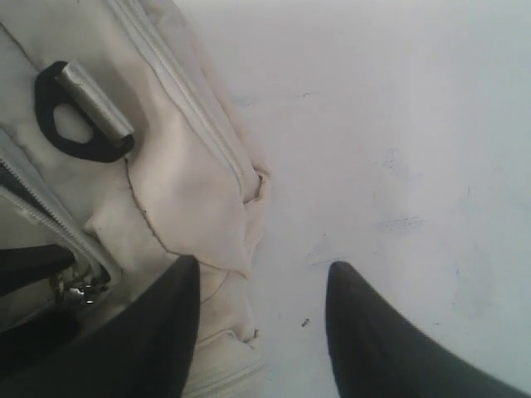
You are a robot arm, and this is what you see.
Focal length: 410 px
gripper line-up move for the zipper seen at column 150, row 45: 48 millimeters to the left, 66 millimeters up
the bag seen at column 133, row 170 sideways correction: 56 millimeters to the left
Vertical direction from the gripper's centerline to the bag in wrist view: up
